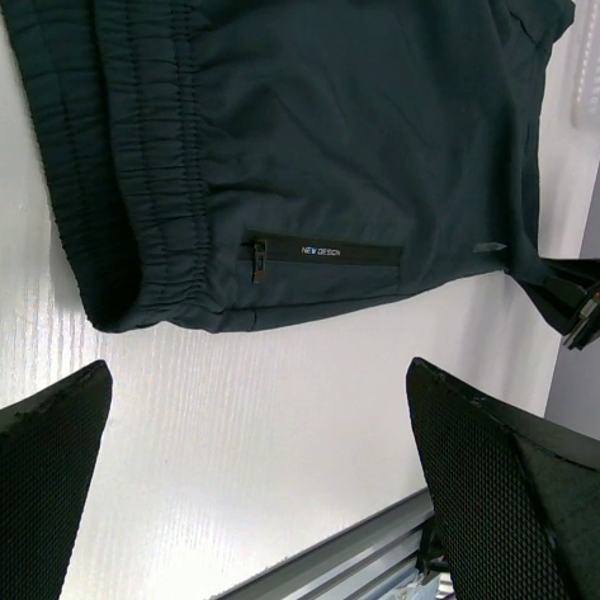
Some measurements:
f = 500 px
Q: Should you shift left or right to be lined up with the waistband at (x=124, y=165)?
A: Relative to the end effector, the waistband at (x=124, y=165) falls on the left.
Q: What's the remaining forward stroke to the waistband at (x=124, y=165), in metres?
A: The forward offset of the waistband at (x=124, y=165) from the gripper's fingertips along the approach axis is 0.077 metres.
